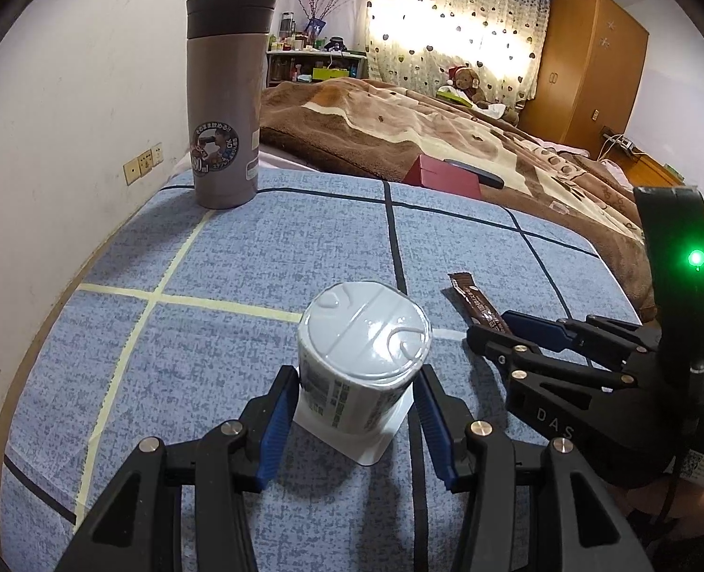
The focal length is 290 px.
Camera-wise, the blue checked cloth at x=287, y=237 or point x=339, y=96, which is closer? The blue checked cloth at x=287, y=237
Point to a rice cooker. I don't see any rice cooker in this image.
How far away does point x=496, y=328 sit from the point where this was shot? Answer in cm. About 17.0 centimetres
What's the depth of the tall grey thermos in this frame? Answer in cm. About 18.5 centimetres
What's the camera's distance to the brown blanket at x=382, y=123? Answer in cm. About 66.7 centimetres
